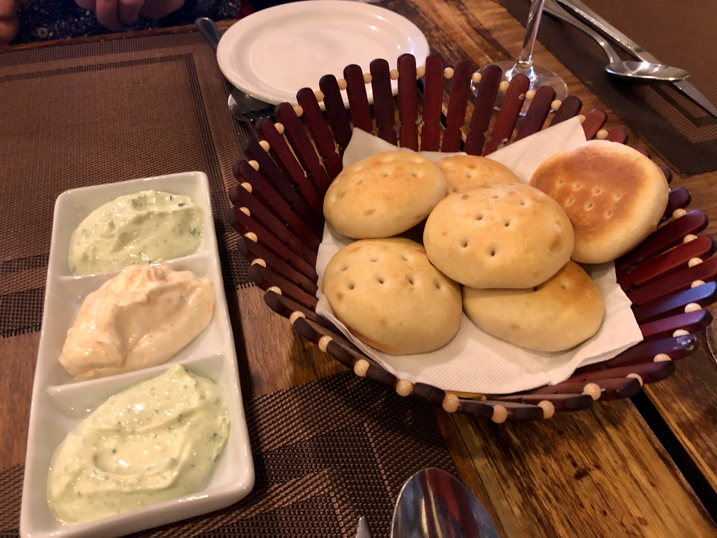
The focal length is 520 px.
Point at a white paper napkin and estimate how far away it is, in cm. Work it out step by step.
Position in the image: (471, 341)
Edges: (350, 141), (568, 376)
Span in the image = √((568 − 350)² + (376 − 141)²) = 321 px
Real span ≈ 15.8 cm
Distance = focal length × real span / span in the image = 520 × 15.8 / 321 = 25.6 cm
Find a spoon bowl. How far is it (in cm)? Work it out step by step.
Position in the image: (646, 71)
Edges: (605, 67), (689, 75)
Span in the image = √((689 − 605)² + (75 − 67)²) = 84 px
Real span ≈ 6.7 cm
Distance = focal length × real span / span in the image = 520 × 6.7 / 84 = 41.5 cm
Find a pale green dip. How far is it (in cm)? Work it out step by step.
Position in the image: (140, 447)
Edges: (50, 503), (224, 396)
Span in the image = √((224 − 50)² + (503 − 396)²) = 204 px
Real span ≈ 8.8 cm
Distance = focal length × real span / span in the image = 520 × 8.8 / 204 = 22.4 cm
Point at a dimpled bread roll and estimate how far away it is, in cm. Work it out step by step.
Position in the image: (499, 236)
Edges: (423, 236), (572, 237)
Span in the image = √((572 − 423)² + (237 − 236)²) = 149 px
Real span ≈ 7.2 cm
Distance = focal length × real span / span in the image = 520 × 7.2 / 149 = 25.1 cm
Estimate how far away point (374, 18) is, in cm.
45.9
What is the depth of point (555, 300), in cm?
25.0
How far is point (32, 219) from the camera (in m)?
0.335
